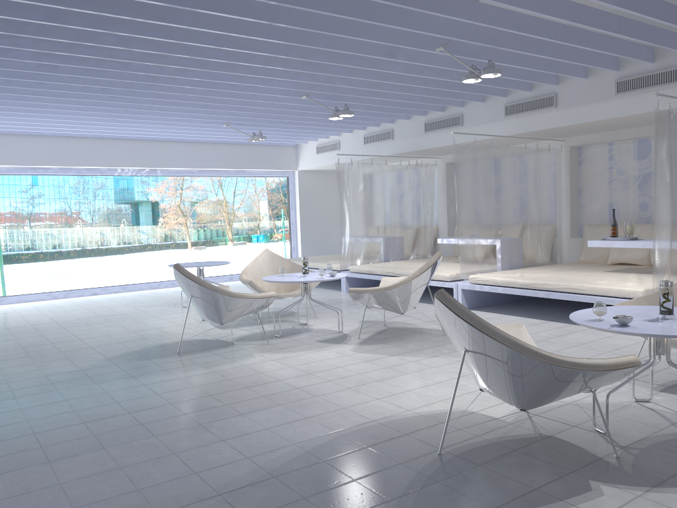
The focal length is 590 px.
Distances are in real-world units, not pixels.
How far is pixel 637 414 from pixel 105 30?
13.5 ft

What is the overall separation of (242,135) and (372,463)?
782 centimetres

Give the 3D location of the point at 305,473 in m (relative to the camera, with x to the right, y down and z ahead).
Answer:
(-0.14, 0.95, 2.54)

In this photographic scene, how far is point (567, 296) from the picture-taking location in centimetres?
543

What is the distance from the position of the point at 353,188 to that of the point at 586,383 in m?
6.22

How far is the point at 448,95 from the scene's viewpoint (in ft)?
23.0

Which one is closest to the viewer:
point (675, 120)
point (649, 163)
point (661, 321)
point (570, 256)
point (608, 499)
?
point (608, 499)

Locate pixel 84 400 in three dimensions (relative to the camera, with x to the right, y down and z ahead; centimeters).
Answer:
(-161, 93, 371)

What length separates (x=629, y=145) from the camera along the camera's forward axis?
23.3ft

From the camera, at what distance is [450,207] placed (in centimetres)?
944

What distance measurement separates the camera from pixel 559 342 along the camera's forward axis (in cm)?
480

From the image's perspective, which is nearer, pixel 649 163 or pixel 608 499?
pixel 608 499

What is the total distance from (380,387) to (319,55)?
116 inches

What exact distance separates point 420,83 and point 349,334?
281 centimetres

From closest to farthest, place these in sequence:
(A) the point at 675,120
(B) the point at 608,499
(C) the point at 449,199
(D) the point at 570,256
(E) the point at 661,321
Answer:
(B) the point at 608,499, (E) the point at 661,321, (A) the point at 675,120, (D) the point at 570,256, (C) the point at 449,199

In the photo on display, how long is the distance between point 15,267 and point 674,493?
1039 centimetres

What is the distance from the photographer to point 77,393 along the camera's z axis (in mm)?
3882

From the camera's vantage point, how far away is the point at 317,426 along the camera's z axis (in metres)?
3.09

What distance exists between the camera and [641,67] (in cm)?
574

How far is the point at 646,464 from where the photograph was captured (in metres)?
2.49

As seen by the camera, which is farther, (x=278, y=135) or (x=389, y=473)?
(x=278, y=135)

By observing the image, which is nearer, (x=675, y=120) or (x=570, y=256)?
(x=675, y=120)

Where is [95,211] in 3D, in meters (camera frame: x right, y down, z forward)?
(-4.46, -0.78, 10.76)
